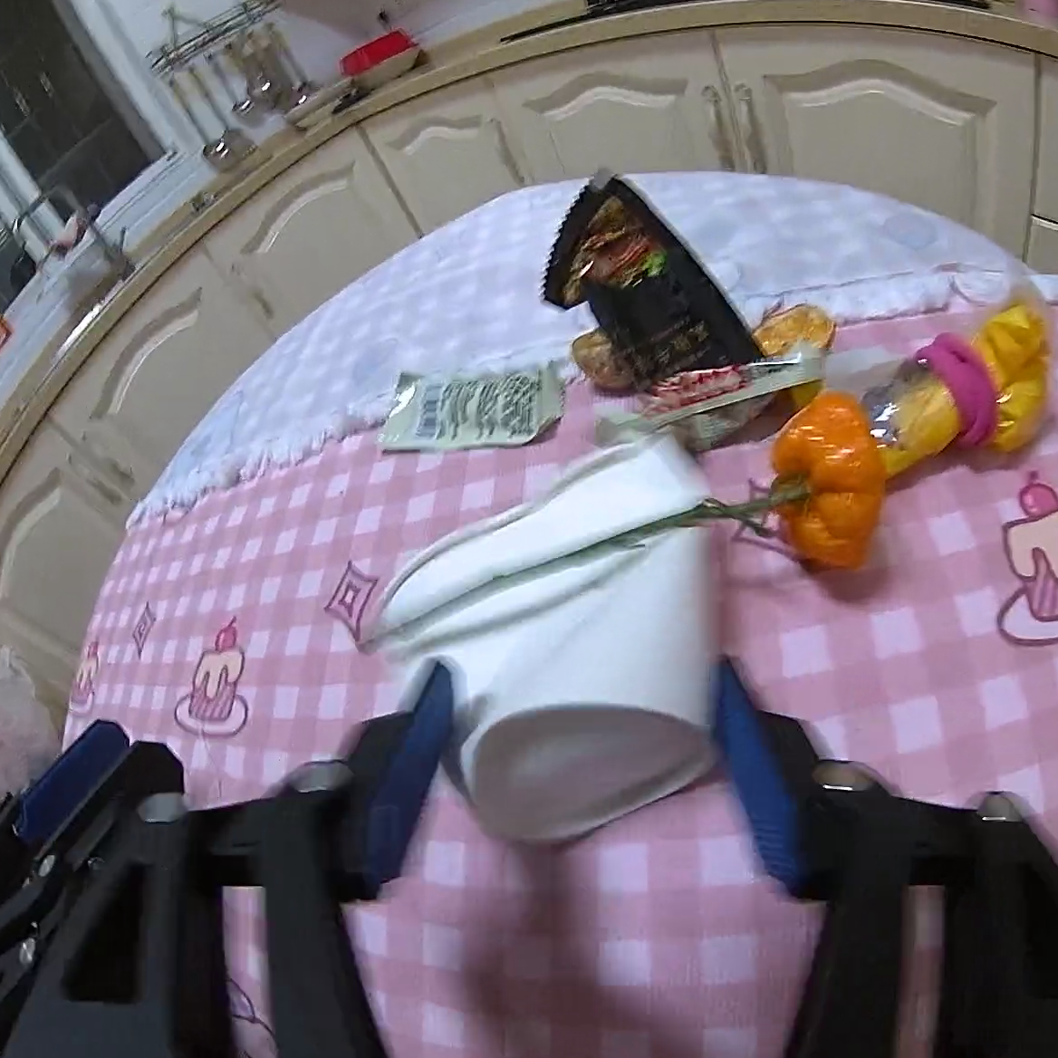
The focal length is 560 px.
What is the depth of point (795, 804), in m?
0.069
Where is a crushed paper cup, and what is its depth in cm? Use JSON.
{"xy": [581, 664], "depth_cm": 9.9}
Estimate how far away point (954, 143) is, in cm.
43.2
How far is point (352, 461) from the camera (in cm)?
23.1
